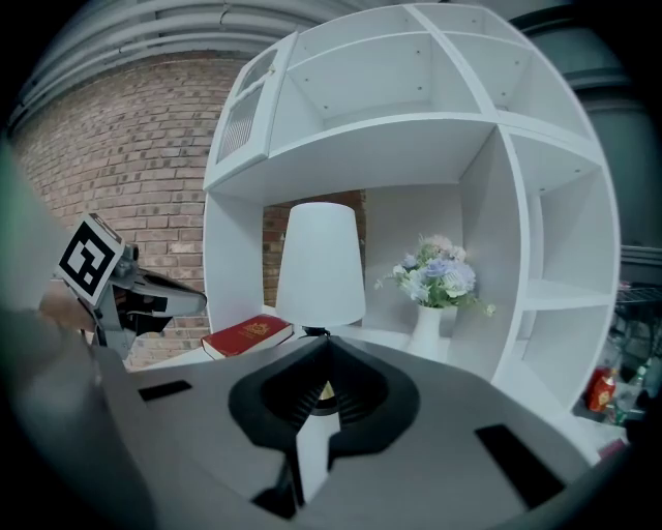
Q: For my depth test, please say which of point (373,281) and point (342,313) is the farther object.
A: point (373,281)
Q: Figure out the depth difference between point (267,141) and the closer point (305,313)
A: approximately 60 mm
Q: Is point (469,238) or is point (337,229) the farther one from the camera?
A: point (469,238)
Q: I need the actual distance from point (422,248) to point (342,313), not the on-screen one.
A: approximately 251 mm
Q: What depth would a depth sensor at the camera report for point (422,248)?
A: approximately 331 mm
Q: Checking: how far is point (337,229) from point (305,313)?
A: approximately 122 mm
